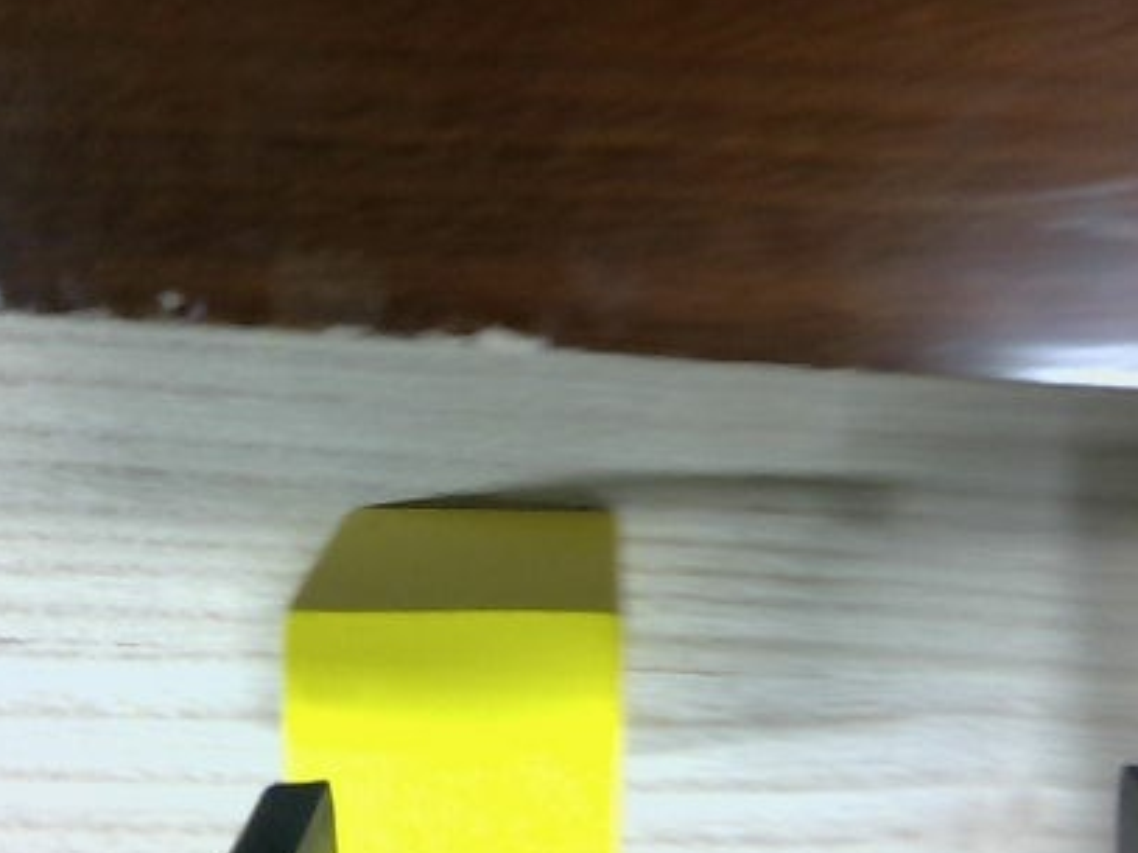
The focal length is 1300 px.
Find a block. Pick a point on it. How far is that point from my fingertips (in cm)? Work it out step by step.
Where the fingertips would meet: pixel (717, 805), depth ≈ 16.0 cm
Block: pixel (457, 745), depth ≈ 18.9 cm
Ahead = object depth − fingertip depth = 18.9 − 16.0 = 2.9 cm
Right of the fingertips ≈ -3.6 cm
Down from the fingertips ≈ 0.1 cm
Distance = √(ahead² + right² + down²) = √(2.9² + (-3.6)² + 0.1²) = 4.6 cm
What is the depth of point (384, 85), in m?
0.138
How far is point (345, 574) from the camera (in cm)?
20.1
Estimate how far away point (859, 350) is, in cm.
14.3
